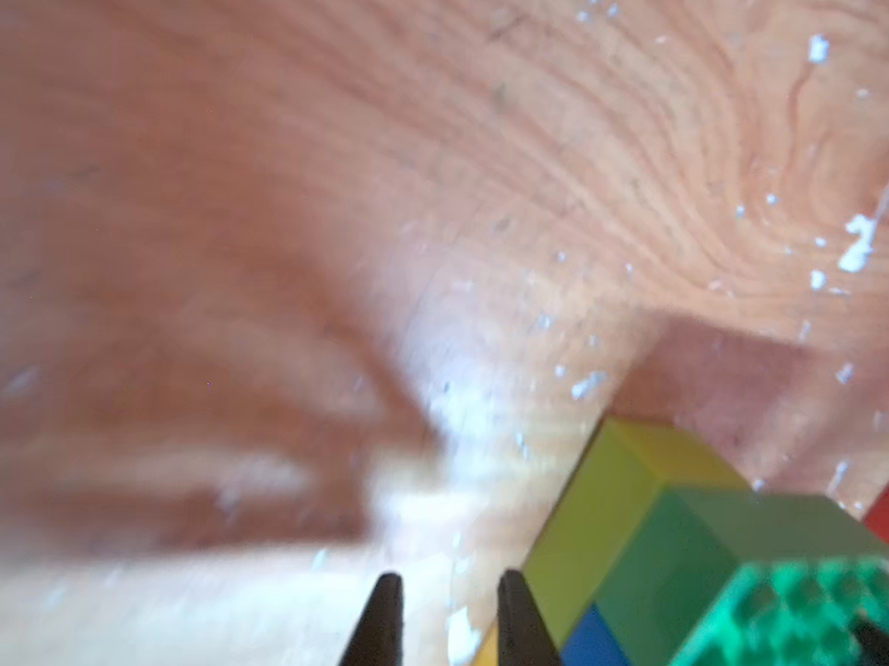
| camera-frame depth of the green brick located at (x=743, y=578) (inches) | 3.3 |
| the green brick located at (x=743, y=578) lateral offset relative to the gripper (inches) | right by 2.0 |
